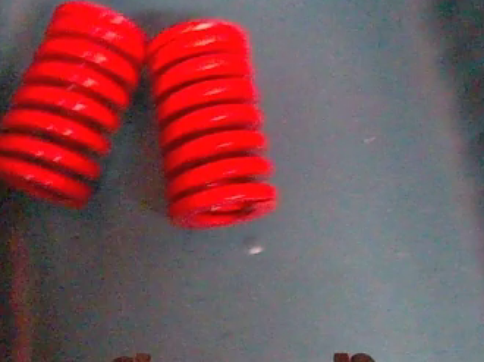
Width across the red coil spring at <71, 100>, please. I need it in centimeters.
Roughly 2.8 centimeters.

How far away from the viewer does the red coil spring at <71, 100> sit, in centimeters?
Around 14.9 centimeters.

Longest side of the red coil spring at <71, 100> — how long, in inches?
It measures roughly 2.2 inches.

